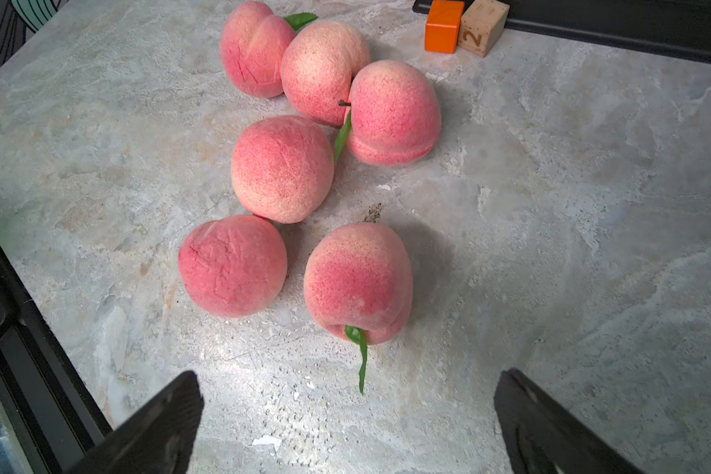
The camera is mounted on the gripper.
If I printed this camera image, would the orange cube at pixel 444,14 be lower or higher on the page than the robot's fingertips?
higher
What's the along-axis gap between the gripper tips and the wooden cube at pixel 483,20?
about 24.2 cm
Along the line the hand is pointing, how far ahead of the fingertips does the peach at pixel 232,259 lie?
about 9.7 cm
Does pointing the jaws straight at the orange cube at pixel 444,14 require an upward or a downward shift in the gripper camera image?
up
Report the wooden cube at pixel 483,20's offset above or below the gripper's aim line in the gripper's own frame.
up: 11.2 cm
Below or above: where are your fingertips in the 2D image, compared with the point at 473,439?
above
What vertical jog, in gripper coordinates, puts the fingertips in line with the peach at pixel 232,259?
down: 2.2 cm
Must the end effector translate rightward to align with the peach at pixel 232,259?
no
